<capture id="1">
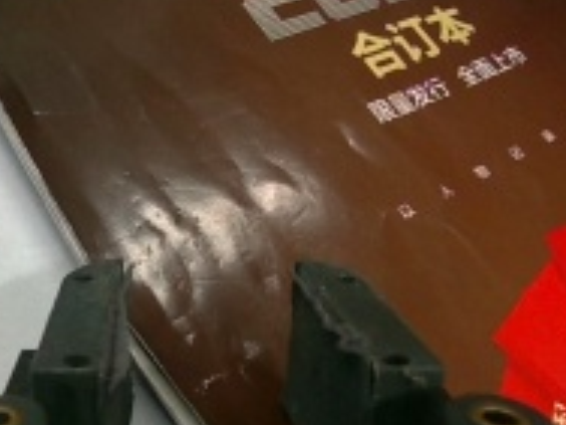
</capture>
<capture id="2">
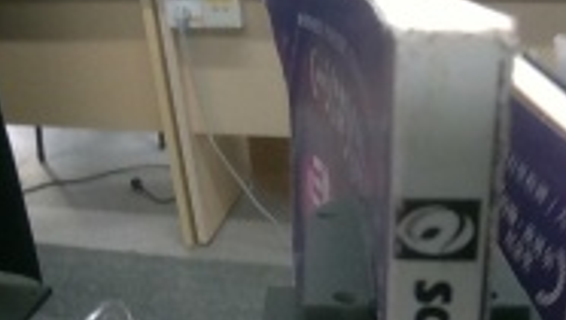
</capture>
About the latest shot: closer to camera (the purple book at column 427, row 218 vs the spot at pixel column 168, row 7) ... The purple book at column 427, row 218.
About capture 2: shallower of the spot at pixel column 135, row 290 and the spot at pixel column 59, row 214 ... The spot at pixel column 135, row 290.
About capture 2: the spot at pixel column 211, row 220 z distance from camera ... 1806 millimetres.
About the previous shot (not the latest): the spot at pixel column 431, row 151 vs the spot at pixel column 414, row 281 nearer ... The spot at pixel column 414, row 281.
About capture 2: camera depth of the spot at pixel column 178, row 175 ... 1697 millimetres.
